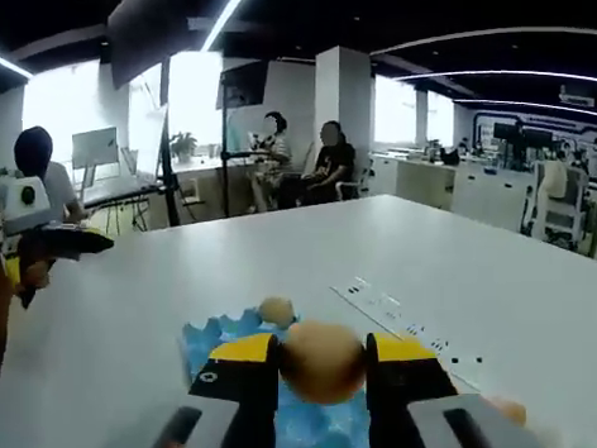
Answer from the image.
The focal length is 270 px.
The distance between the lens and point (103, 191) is 0.67 m.
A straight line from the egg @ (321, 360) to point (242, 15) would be 4.04 m long.
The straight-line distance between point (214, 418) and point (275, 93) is 4.97 m.
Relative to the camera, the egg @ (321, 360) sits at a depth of 0.10 m.
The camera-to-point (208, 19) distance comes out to 2.78 m.
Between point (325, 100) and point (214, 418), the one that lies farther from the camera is point (325, 100).
